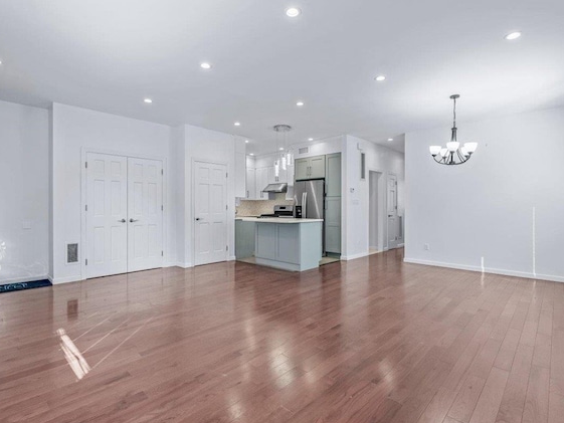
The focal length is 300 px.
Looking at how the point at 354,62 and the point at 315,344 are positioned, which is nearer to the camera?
the point at 315,344

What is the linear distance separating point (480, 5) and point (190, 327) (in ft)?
13.0

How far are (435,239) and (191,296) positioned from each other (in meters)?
5.05

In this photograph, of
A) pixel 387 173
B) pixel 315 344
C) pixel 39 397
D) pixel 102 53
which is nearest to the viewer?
pixel 39 397

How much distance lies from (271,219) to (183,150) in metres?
2.31

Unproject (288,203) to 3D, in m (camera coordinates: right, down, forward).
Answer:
(0.18, -0.24, 8.79)

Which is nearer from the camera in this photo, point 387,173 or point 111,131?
point 111,131

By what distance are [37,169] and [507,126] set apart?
27.4ft

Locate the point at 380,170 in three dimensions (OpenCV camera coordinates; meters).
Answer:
(2.71, -1.14, 8.24)

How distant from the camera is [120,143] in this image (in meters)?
5.64

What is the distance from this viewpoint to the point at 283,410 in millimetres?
1833

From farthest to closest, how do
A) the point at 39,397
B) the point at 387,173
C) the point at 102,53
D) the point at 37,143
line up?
the point at 387,173 > the point at 37,143 > the point at 102,53 > the point at 39,397

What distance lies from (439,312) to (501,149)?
12.5 ft

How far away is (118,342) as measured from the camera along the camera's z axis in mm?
2776

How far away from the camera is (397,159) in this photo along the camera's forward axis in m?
9.06

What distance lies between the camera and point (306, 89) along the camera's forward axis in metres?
4.32

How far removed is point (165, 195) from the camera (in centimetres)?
629

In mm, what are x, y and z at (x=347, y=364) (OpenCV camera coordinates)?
(514, 1202, 2371)

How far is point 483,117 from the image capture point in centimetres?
557

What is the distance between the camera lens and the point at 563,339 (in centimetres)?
285

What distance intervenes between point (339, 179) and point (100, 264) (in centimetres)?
527

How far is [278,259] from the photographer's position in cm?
614

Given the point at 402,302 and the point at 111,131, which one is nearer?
the point at 402,302
